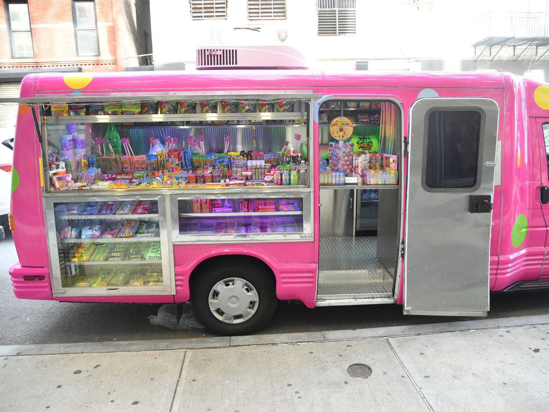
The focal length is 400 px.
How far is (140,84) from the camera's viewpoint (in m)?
3.71

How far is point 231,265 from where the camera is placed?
3963 millimetres

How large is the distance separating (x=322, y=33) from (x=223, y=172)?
975 cm

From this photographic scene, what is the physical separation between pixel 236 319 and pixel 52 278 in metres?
1.82

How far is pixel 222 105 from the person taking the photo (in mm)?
4027

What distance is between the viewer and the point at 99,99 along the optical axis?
3469 millimetres

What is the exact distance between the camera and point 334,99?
3.79 metres

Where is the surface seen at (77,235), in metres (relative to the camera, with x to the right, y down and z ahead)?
(-1.96, 0.29, 4.02)

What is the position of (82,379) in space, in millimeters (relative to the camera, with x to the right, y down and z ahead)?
(-1559, 1413, 3297)

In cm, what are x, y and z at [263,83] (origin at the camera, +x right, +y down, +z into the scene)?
(-10, -113, 373)

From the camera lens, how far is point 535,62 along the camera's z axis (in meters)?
14.1

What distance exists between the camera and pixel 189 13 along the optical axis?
12188mm

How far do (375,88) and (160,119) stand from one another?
6.83ft

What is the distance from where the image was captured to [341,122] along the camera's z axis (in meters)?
4.23

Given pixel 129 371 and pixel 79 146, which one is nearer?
pixel 129 371

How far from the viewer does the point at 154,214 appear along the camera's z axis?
13.0ft

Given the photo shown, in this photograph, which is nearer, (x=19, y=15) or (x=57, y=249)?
(x=57, y=249)

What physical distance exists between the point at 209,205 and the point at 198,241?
38 cm

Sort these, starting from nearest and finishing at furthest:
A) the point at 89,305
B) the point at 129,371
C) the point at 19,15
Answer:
the point at 129,371, the point at 89,305, the point at 19,15

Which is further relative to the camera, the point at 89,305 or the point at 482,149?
the point at 89,305

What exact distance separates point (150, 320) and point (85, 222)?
129 cm

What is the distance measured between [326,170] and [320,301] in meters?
1.36

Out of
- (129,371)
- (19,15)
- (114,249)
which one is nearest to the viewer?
(129,371)
